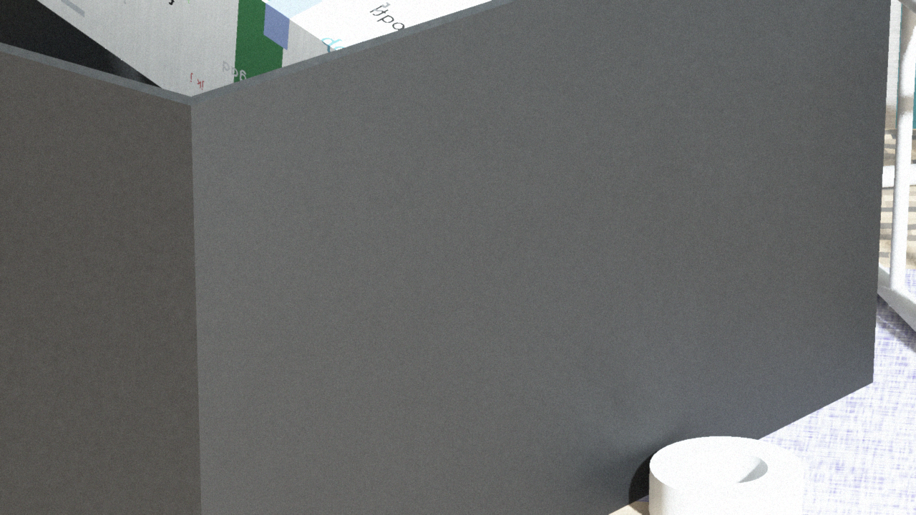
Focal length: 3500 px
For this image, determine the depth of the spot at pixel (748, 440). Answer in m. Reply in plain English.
Estimated at 1.38 meters.
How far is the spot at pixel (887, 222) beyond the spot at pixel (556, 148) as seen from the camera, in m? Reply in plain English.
Just about 0.40 meters.
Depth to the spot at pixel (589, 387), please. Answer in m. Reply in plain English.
Its depth is about 1.33 meters.
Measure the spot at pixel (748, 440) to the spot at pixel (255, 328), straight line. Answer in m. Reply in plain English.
About 0.28 meters.
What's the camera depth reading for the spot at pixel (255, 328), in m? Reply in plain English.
The camera is 1.18 meters from the spot at pixel (255, 328).
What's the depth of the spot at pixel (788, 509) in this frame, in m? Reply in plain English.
It's 1.34 meters away.
